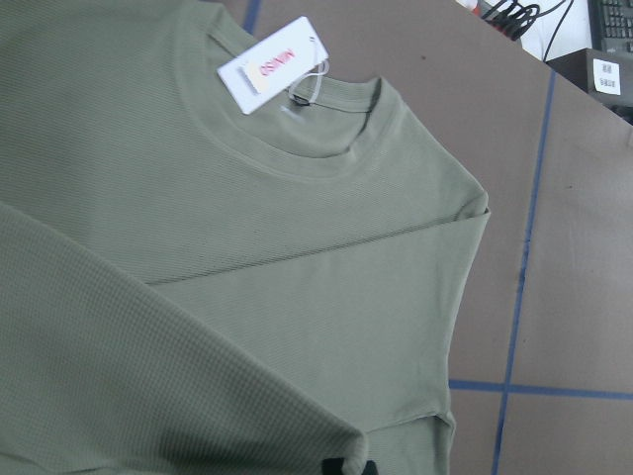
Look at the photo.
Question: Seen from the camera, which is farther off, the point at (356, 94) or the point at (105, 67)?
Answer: The point at (356, 94)

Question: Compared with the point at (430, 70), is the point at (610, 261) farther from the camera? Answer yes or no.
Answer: Yes

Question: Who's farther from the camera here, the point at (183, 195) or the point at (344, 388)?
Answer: The point at (344, 388)

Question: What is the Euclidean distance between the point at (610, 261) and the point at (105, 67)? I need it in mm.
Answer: Approx. 621 mm

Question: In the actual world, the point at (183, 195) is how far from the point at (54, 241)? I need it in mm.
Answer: Approx. 123 mm

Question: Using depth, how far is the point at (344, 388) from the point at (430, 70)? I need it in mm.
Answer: Approx. 306 mm

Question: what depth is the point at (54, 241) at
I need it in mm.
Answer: Approx. 179 mm

